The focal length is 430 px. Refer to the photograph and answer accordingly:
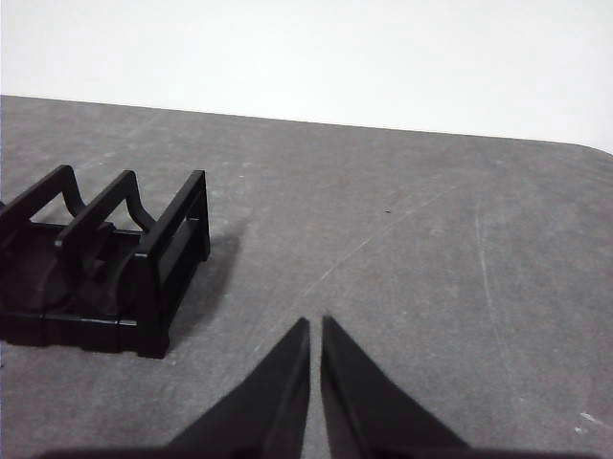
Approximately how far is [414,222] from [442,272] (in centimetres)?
8.7

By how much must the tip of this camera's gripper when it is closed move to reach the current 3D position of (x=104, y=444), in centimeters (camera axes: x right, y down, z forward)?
(-10.9, 8.2, 10.0)

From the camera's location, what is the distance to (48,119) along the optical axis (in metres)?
0.64

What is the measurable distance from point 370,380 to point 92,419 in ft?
0.70

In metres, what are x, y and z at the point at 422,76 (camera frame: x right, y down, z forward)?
(0.170, -0.237, 0.678)

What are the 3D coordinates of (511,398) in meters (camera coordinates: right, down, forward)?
(0.122, 0.105, 0.268)

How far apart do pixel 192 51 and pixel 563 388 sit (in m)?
0.65

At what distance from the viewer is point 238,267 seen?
361 mm

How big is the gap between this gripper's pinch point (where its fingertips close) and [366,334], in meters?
0.19

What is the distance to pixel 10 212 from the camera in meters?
0.27

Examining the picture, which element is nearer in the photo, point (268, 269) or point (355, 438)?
point (355, 438)

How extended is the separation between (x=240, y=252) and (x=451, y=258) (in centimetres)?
19.1

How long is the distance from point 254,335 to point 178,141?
0.39m

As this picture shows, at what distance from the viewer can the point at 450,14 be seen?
63.3cm

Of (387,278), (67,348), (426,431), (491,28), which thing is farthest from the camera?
(491,28)

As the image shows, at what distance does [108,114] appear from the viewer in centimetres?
67.5

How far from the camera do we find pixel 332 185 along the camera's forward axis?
0.51 m

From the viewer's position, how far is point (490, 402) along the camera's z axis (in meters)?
0.26

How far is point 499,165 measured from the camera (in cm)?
61.0

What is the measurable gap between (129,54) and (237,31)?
0.577 feet

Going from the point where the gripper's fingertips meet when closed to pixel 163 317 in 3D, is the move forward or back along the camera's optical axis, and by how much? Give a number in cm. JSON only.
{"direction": "forward", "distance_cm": 14.8}

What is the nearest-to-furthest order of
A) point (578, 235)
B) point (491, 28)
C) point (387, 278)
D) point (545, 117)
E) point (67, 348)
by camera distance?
point (67, 348) → point (387, 278) → point (578, 235) → point (491, 28) → point (545, 117)

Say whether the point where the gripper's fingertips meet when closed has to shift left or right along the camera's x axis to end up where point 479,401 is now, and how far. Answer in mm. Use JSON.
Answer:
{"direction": "right", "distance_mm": 99}

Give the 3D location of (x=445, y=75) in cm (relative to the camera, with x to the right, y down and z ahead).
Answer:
(20.5, -23.9, 67.6)

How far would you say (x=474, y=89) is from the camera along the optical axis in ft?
2.25

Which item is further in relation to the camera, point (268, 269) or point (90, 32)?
point (90, 32)

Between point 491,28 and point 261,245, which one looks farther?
point 491,28
